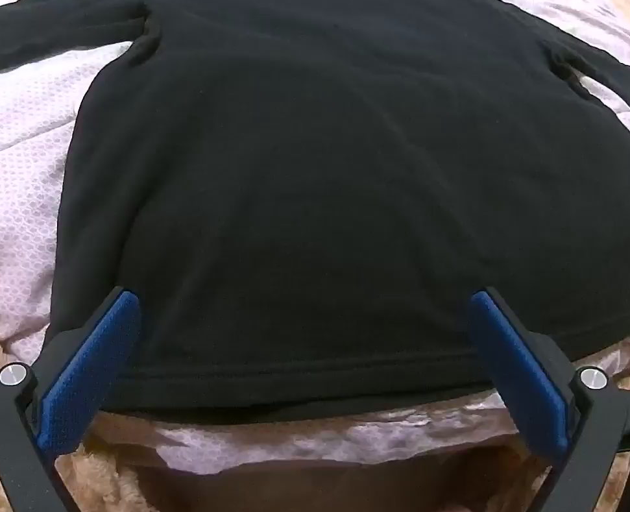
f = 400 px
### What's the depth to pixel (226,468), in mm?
171 millimetres

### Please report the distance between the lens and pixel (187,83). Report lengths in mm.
207 millimetres

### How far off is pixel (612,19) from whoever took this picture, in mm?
485 millimetres

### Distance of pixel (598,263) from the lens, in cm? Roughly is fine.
21 centimetres

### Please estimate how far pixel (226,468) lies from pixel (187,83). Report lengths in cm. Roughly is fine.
21 centimetres

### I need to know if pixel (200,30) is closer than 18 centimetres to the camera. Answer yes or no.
no

